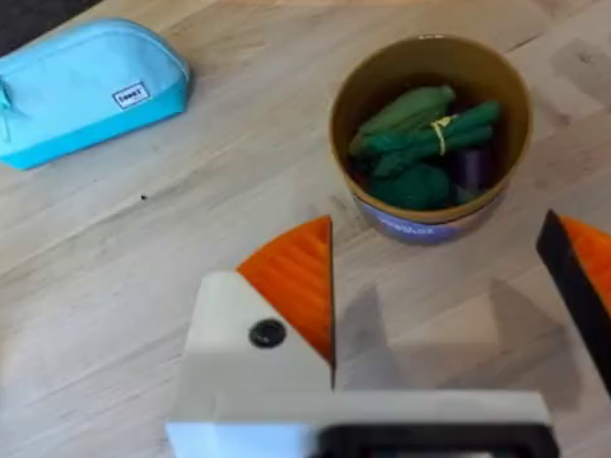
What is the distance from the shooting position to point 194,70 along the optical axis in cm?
44.4

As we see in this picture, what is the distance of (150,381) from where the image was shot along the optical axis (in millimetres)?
456

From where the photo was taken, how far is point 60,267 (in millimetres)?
468

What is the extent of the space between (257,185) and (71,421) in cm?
30.3

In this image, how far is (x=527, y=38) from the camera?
402 millimetres

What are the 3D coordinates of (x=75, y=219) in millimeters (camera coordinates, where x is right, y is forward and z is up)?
(-226, 464, 9)

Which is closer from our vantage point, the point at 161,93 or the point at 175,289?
the point at 161,93

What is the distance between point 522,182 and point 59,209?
437mm

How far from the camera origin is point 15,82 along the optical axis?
0.393 metres

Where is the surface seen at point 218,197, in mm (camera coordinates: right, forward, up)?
(-83, 443, 30)

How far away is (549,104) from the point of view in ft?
1.304

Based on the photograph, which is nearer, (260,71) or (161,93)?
(161,93)

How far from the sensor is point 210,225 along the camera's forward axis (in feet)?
1.456

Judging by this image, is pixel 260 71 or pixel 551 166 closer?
pixel 551 166

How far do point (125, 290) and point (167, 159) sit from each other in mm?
134

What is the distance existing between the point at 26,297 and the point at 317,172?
1.045 ft

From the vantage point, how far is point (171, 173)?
1.476 ft

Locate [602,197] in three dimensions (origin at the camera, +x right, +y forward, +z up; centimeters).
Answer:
(25.5, 39.0, 2.7)

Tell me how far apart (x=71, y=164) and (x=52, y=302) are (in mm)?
138

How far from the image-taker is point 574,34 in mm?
396

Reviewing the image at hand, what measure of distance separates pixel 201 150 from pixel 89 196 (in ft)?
0.399
